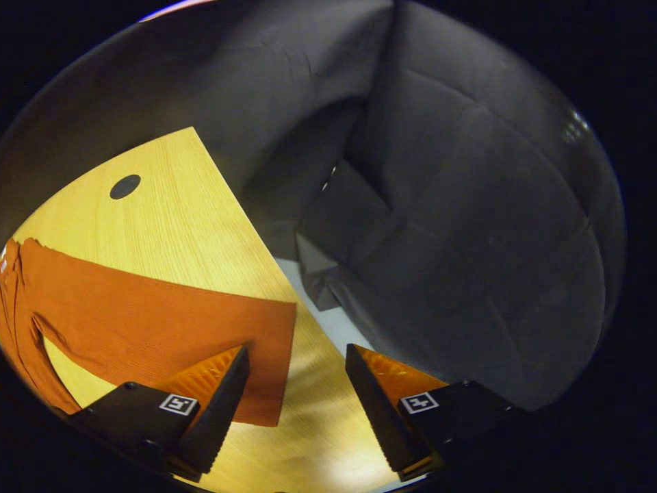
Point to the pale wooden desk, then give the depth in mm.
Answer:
(174,205), 181 mm

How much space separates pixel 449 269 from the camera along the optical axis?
50.4 cm

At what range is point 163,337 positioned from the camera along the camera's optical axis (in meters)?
0.116

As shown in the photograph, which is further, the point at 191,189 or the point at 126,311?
the point at 191,189

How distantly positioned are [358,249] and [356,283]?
0.158 m

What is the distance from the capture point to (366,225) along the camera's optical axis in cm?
62.9

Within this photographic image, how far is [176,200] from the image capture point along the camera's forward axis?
186mm

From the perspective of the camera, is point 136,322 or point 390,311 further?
point 390,311

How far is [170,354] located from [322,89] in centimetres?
54.0

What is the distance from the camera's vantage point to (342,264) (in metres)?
0.778

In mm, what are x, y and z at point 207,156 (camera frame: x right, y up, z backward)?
(-150, 134, -229)

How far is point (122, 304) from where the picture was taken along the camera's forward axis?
117 millimetres

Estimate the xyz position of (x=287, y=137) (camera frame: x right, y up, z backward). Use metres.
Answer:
(-0.086, 0.287, -0.450)

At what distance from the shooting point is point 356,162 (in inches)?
21.43

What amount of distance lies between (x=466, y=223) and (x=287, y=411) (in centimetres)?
49.5

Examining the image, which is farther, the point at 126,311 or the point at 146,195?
the point at 146,195

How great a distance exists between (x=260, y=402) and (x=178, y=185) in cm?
25.1

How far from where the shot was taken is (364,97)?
40.7 cm
